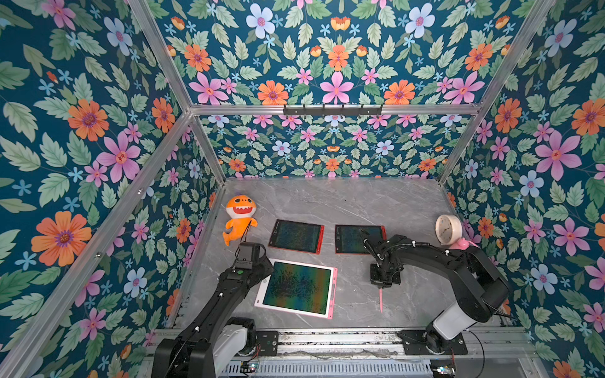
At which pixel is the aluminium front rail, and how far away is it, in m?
(292, 342), 0.767 m
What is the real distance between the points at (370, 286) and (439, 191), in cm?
63.0
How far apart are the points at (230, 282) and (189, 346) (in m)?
0.17
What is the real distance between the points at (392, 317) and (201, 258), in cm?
78.6
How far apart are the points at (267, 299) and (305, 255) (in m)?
0.22
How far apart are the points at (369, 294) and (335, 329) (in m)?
0.17
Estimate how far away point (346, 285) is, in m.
0.88
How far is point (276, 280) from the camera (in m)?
0.89
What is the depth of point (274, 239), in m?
1.00
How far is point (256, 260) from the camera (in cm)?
70.4
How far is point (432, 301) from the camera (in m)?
0.84
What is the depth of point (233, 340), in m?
0.58
